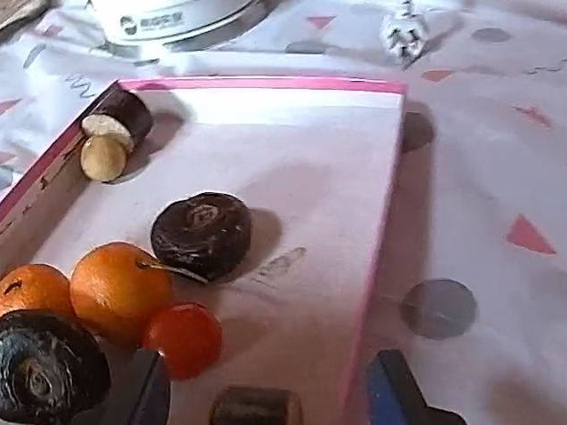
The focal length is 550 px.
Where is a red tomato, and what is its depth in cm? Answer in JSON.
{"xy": [182, 332], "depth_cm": 19.2}
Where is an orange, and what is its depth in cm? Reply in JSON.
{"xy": [118, 284], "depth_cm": 20.0}
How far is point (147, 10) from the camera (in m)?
0.411
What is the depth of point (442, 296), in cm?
21.7
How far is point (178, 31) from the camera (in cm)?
42.6
